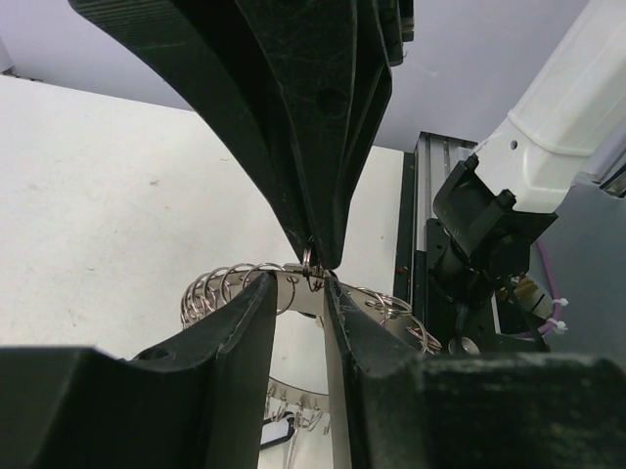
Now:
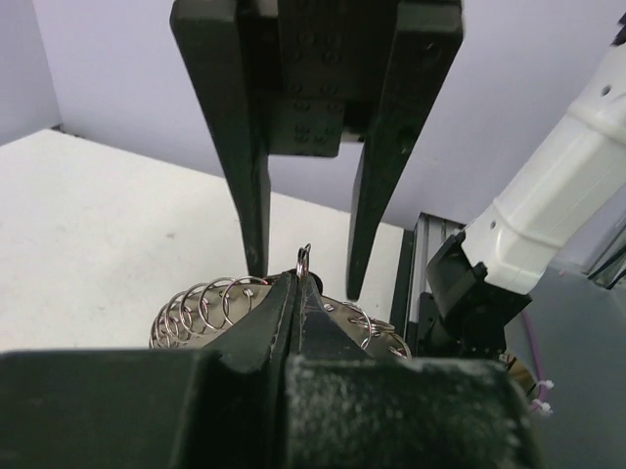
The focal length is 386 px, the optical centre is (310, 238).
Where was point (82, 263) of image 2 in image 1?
[62, 222]
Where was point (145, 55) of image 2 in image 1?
out of view
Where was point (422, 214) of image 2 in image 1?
[422, 133]
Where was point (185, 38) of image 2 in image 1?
moved
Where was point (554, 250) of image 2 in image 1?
[582, 160]
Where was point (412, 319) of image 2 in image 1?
[419, 247]
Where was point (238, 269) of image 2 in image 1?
[231, 212]
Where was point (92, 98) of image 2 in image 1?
[39, 32]
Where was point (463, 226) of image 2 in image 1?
[469, 144]
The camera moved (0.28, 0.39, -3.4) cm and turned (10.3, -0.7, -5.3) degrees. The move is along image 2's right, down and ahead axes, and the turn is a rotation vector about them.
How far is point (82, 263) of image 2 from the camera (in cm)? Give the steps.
In image 1: (62, 222)
Lens distortion: small
With the camera's turn undone = (62, 222) rotated by (-10.3, 0.7, 5.3) degrees = (67, 269)
Parallax in x = 67 - 82 = -15 px
Pixels from centre = 67 - 310 = -243 px
Depth = (focal length * move right - pixels from centre * move ahead) / parallax = (386 * 0.28 - (-243) * (-3.4)) / (-15) = (108.08 - 826.2) / (-15) = -718.12 / (-15) = 47.9 cm
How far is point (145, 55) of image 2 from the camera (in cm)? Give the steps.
In image 1: out of view, so can't triangulate
Depth ~ 65.2 cm
